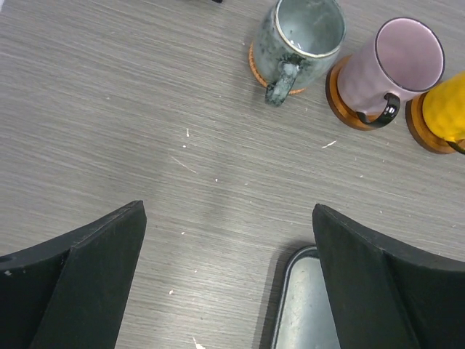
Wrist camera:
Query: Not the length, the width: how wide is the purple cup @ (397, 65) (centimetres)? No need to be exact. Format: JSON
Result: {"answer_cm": 8}
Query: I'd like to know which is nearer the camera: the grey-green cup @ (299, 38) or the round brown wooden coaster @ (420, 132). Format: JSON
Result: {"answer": "grey-green cup"}
